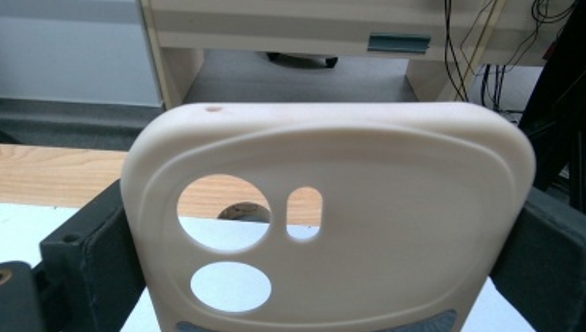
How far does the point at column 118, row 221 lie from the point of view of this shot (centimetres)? 7
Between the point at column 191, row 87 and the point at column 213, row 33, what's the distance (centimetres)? 52
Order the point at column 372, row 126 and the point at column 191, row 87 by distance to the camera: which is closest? point at column 372, row 126
